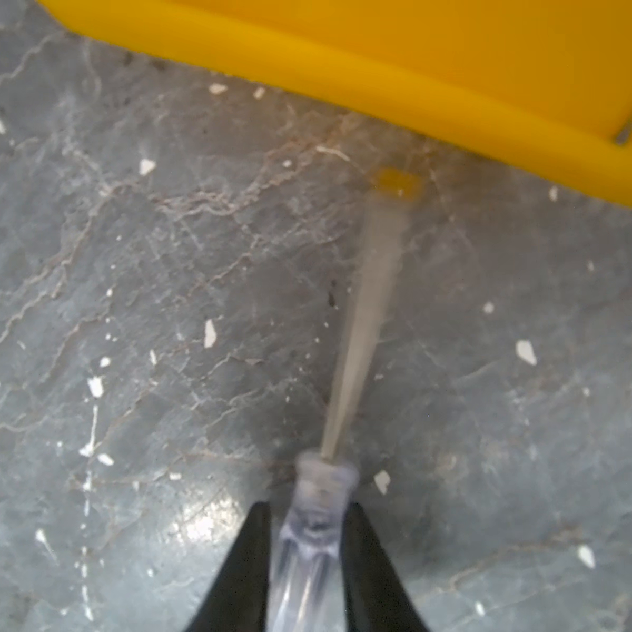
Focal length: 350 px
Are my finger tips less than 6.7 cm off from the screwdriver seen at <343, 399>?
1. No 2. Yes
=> 2
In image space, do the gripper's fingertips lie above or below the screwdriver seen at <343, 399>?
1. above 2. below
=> 2
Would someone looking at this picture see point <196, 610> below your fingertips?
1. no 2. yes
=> 2
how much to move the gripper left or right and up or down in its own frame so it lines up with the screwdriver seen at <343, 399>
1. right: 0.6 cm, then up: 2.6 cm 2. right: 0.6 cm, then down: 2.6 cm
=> 1
